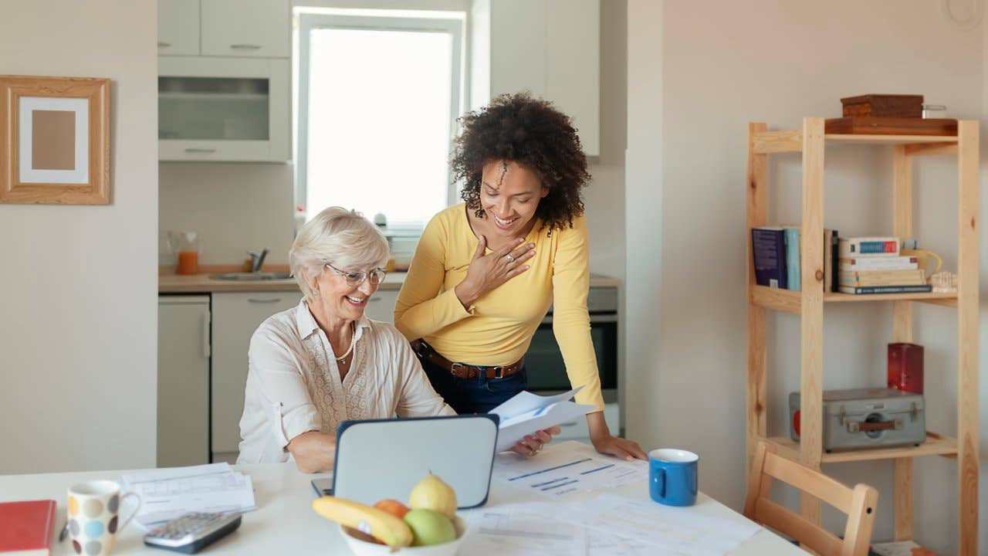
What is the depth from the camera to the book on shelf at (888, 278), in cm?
289.1
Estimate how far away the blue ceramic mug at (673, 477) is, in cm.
167.3
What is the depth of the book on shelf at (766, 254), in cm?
292.4
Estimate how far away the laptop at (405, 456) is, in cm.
152.4
